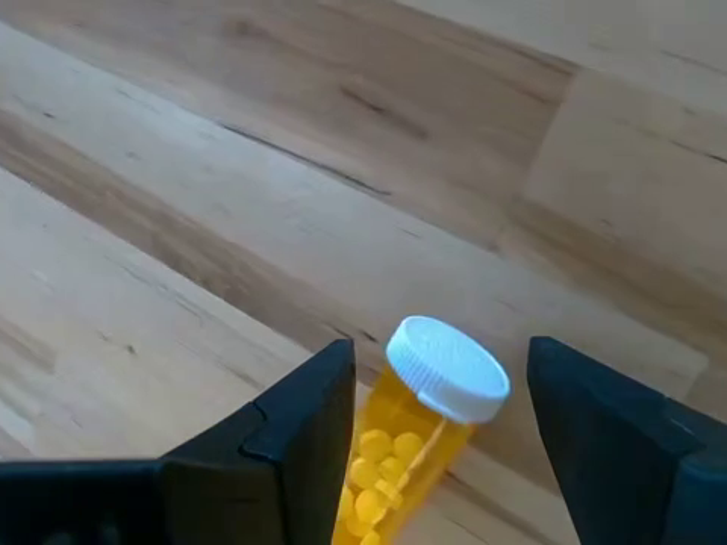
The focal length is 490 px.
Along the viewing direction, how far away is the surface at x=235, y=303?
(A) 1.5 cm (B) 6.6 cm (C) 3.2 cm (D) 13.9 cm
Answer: (D) 13.9 cm
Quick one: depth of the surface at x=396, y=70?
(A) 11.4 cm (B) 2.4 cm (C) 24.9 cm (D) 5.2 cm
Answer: (A) 11.4 cm
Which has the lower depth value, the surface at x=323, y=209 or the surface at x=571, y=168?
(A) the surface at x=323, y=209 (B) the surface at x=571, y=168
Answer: (B) the surface at x=571, y=168
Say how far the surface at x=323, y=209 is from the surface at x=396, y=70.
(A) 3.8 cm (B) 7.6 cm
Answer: (A) 3.8 cm
